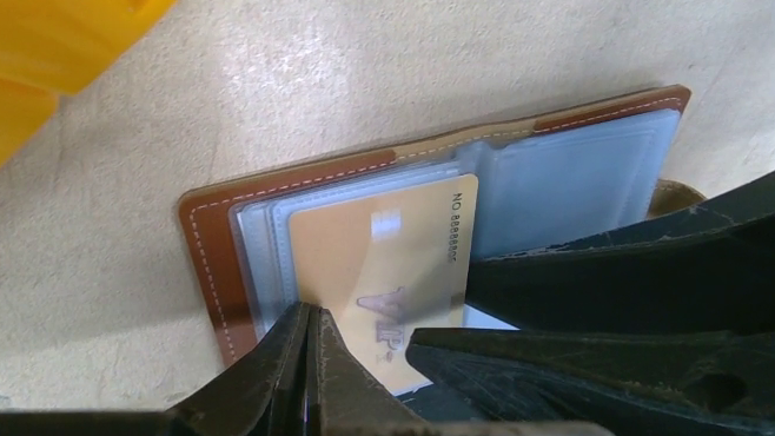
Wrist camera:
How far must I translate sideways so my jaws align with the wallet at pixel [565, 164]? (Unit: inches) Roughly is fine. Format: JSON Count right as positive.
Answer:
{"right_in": 3}
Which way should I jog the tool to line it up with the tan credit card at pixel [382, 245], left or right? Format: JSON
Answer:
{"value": "right"}
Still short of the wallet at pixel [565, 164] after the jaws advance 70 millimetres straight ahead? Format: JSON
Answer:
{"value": false}
